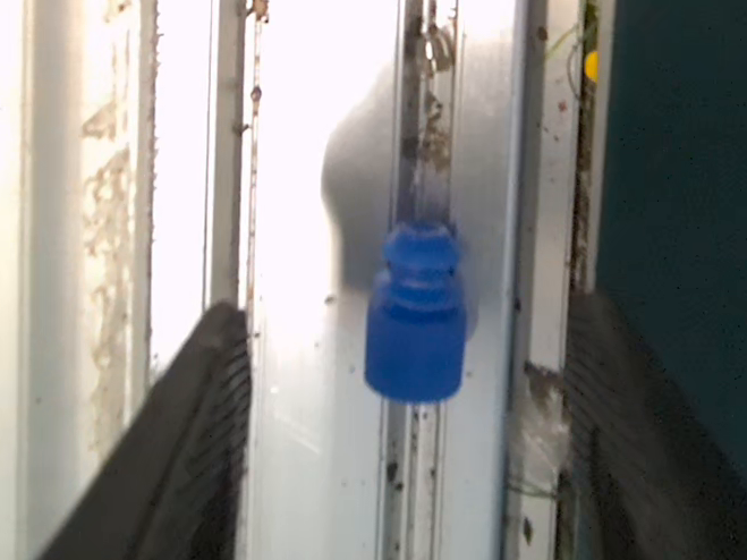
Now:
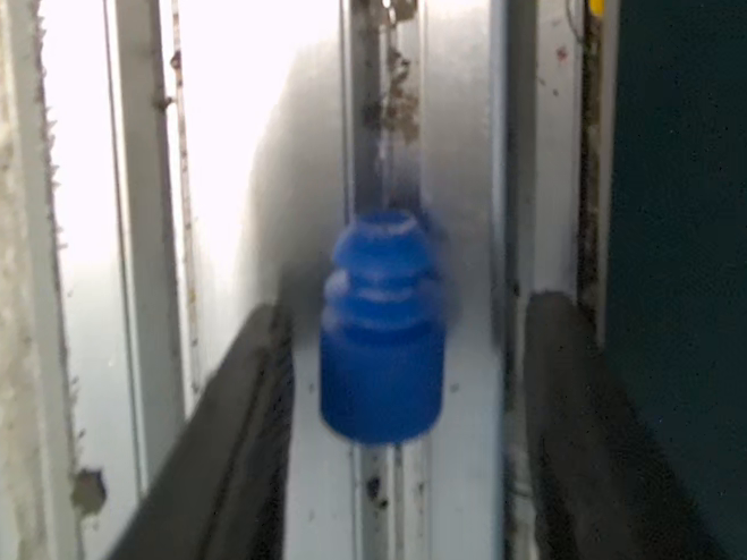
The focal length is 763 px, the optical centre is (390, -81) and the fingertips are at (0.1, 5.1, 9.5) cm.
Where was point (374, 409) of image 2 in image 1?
[410, 374]
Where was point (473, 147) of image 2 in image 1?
[493, 173]
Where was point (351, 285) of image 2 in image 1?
[395, 275]
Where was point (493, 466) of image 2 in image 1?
[494, 448]
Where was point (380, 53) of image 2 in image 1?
[420, 97]
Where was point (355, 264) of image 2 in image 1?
[399, 258]
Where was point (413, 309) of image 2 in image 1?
[444, 297]
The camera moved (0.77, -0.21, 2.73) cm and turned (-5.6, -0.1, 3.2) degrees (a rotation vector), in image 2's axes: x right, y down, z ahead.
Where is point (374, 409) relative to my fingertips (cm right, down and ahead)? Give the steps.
Match in image 1: (410, 374)
Lens distortion: small
Corrected for the turn = (410, 374) rotated by (5.6, 0.1, -3.2) degrees = (432, 277)
Parallax in y = 277 - 409 = -132 px
Pixels from centre = 277 - (-81) = 358 px
Depth = (focal length × move down - pixels from centre × move ahead) / parallax = (763 × (-0.21) - 358 × 2.73) / (-132) = (-160.23 - 977.34) / (-132) = -1137.57 / (-132) = 8.6 cm
Right of the camera ≈ -0.2 cm
Down from the camera ≈ 5.2 cm
From the fingertips = (right, down, depth) - fingertips = (-0.2, 5.2, 8.6) - (0.1, 5.1, 9.5) = (-0.3, 0.1, -0.9) cm
Between the fingers? yes
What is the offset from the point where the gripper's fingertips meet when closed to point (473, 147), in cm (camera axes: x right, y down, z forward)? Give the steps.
Match in image 1: (493, 173)
Lens distortion: small, but non-square pixels can throw off triangulation
Estimated depth ≈ 9.1 cm
Right of the camera = (x - centre x) × depth / focal length = (473 - 390) × 9.1 / 763 = 1.0 cm
Down from the camera = (y - centre y) × depth / focal length = (147 - (-81)) × 9.1 / 763 = 2.7 cm
From the fingertips = (right, down, depth) - fingertips = (1.0, 2.7, 9.1) - (0.1, 5.1, 9.5) = (0.9, -2.4, -0.4) cm
Between the fingers? no
